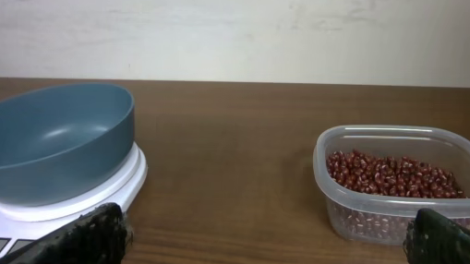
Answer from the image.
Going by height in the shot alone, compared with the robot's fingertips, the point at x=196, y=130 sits higher.
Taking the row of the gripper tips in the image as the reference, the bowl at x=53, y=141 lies above it.
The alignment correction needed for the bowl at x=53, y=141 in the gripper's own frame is 27.0 cm to the left and 11.5 cm down.
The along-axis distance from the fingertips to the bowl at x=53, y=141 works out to 24.4 cm.
